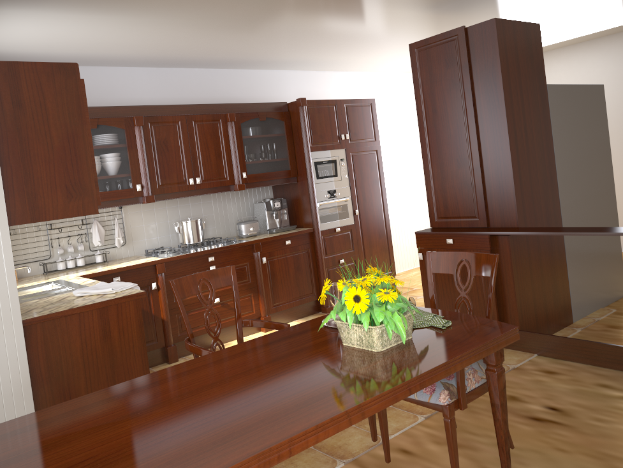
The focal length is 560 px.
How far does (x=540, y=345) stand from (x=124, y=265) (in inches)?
117

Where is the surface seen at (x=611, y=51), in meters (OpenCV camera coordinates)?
(3.36, -2.04, 6.19)

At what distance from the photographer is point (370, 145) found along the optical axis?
5834mm

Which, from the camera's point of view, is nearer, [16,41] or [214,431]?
[214,431]

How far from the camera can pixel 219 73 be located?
5.37 m

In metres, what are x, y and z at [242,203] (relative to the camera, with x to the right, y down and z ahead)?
(-0.68, -0.30, 5.55)

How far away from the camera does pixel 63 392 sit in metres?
2.80

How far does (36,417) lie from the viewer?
1.59 meters

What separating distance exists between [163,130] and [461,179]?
7.81 feet

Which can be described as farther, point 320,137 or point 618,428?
point 320,137

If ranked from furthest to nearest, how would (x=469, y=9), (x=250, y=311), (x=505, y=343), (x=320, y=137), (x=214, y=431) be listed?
(x=320, y=137), (x=250, y=311), (x=469, y=9), (x=505, y=343), (x=214, y=431)

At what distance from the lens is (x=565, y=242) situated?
4.14 m

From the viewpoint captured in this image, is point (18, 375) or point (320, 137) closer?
point (18, 375)

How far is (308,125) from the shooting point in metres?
5.34

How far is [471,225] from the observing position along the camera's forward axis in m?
4.02

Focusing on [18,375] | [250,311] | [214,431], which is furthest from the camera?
[250,311]

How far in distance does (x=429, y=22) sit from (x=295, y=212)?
2149mm

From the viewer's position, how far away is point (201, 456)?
4.08 feet

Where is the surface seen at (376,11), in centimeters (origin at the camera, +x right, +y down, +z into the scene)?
(48, -163, 402)

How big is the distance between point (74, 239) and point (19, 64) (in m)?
2.16

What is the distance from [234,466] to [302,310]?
4139mm

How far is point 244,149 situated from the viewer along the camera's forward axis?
16.5ft

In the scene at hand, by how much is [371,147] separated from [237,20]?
2.41 metres
